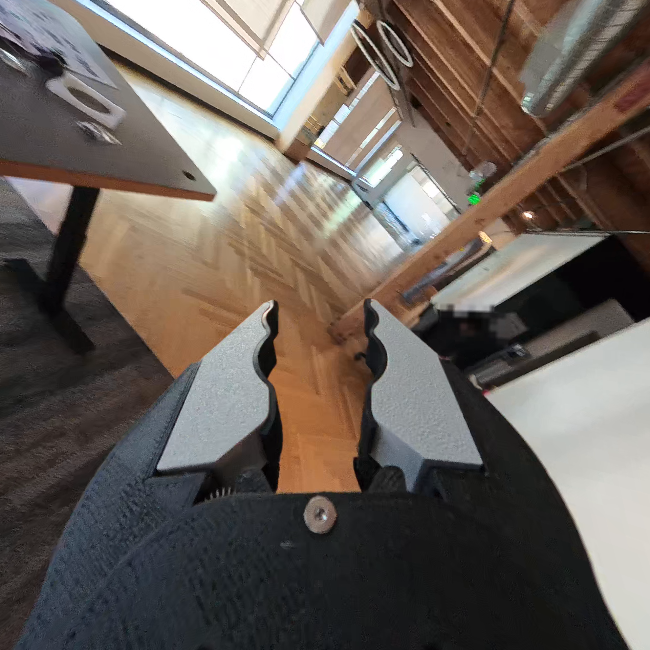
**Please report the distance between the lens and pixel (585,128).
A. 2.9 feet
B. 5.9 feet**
B

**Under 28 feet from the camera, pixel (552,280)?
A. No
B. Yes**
B

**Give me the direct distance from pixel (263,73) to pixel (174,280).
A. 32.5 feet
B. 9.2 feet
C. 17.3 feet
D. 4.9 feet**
C

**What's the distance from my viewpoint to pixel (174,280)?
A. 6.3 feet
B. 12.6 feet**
A

